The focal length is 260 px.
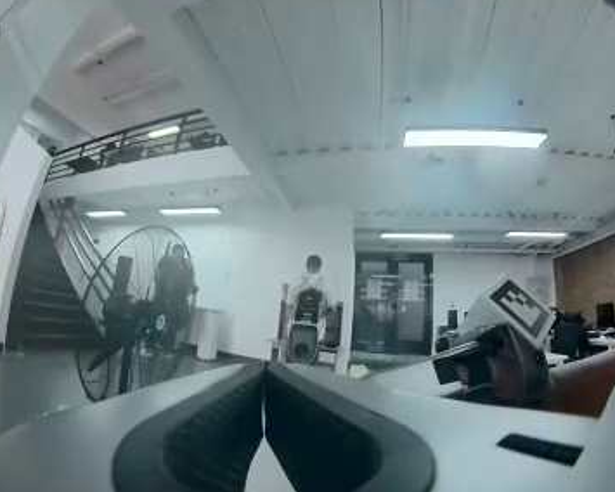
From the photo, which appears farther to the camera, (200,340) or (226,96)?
(200,340)

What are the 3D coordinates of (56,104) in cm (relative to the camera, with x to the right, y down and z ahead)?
(-514.9, -299.3, 345.9)

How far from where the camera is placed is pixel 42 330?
1957mm

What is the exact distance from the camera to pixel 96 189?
3320 mm

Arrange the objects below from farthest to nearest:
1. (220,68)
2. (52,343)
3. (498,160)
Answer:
1. (498,160)
2. (52,343)
3. (220,68)

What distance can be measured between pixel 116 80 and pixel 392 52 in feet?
18.89

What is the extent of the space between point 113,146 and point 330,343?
492.8 cm

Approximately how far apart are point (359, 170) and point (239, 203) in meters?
2.02

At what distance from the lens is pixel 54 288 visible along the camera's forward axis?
8.230 ft

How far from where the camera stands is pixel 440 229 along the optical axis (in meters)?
4.52

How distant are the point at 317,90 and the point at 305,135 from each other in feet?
2.13

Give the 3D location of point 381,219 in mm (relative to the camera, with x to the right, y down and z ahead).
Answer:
(1328, -467, 4637)

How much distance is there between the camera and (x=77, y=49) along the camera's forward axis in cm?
314.1

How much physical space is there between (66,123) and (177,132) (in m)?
3.47

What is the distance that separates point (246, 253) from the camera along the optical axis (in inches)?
155.53

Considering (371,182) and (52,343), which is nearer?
(52,343)

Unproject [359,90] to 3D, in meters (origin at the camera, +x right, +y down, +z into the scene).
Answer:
(0.467, -1.271, 1.977)

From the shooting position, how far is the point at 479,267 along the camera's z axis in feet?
17.47

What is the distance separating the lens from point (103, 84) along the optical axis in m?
4.07

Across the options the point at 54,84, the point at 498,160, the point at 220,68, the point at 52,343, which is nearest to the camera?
the point at 220,68

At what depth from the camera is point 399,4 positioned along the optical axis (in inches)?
47.87

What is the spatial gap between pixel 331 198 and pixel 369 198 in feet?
1.87

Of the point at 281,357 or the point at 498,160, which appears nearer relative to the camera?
the point at 498,160
